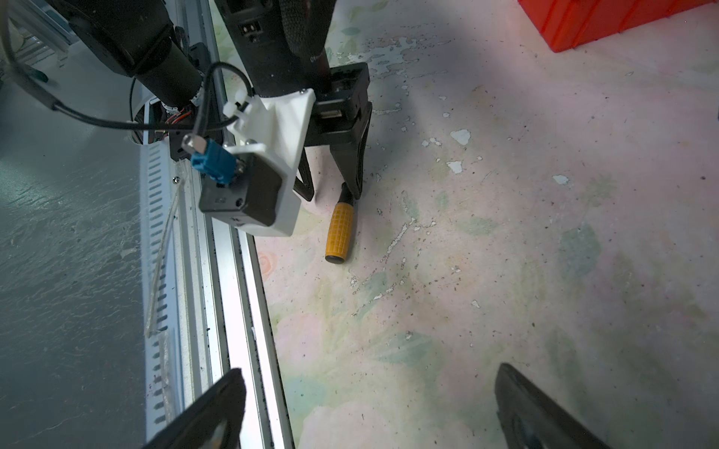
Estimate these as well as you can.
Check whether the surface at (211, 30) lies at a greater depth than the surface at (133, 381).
yes

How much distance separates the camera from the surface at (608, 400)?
181 millimeters

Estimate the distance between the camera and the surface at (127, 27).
252 millimeters

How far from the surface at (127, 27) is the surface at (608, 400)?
517 millimeters

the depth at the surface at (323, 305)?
241 millimeters

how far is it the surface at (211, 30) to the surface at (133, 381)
480 millimeters

